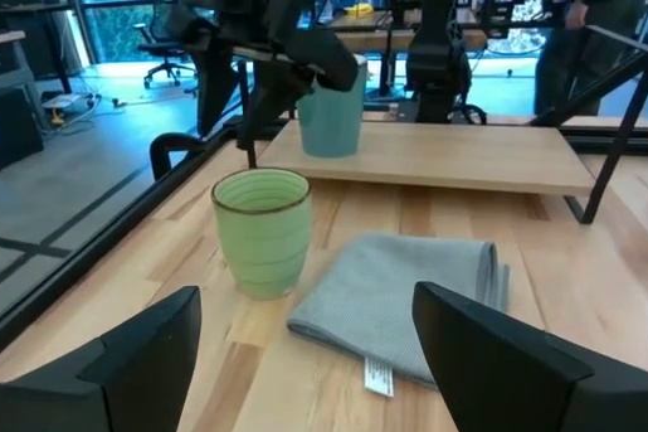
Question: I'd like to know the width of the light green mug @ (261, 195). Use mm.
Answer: 78

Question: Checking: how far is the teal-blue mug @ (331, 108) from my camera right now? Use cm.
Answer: 50.8

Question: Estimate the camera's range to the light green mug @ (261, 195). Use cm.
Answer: 39.2

